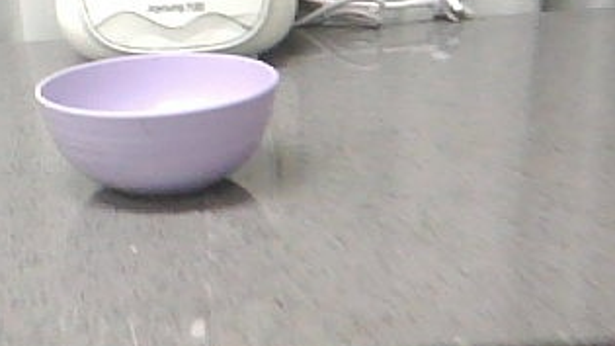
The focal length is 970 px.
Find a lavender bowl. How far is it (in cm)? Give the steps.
Position in the image: (164, 122)
Edge pixels: (45, 123), (266, 123)
Size in the image = 266 - 45 = 221 px
Physical size: about 11.7 cm
Distance from the camera = focal length * physical size / size in the image = 970 * 11.7 / 221 = 51.4 cm
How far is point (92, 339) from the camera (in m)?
0.40
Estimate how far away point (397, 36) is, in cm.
89.1
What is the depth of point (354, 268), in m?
0.44
